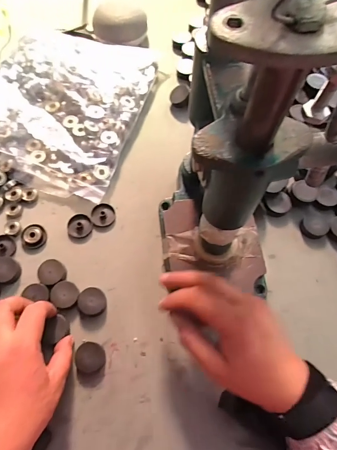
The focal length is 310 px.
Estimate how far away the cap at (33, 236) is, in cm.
40.2
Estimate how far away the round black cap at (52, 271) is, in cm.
38.3
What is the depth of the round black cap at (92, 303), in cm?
36.8
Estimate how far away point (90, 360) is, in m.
0.34
